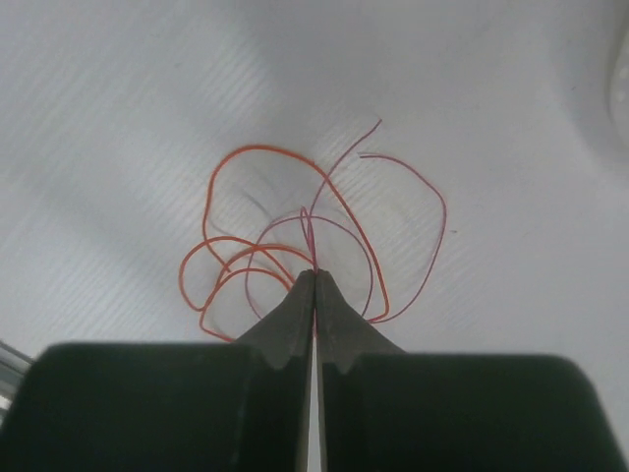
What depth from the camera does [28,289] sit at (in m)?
0.233

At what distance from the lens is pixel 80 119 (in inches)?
7.78

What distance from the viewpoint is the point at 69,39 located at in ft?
0.602

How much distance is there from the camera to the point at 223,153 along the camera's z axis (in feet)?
0.691

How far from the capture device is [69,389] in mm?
32

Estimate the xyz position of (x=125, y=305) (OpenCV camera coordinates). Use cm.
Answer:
(-12.1, 4.1, 24.2)

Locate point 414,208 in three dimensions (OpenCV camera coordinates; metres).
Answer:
(0.060, -0.019, 0.232)

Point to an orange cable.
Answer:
(257,147)

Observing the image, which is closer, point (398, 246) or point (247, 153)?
point (247, 153)

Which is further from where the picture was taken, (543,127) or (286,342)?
(543,127)

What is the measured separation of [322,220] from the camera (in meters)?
0.230

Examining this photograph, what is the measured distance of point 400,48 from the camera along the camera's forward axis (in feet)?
0.647

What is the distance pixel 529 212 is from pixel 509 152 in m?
0.043

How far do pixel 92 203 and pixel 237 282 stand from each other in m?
0.094

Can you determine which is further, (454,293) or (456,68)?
(454,293)

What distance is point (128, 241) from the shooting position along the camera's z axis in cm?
22.5

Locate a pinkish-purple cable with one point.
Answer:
(444, 207)

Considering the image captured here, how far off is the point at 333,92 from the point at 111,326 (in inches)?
7.89

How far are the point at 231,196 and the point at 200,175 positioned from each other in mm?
21
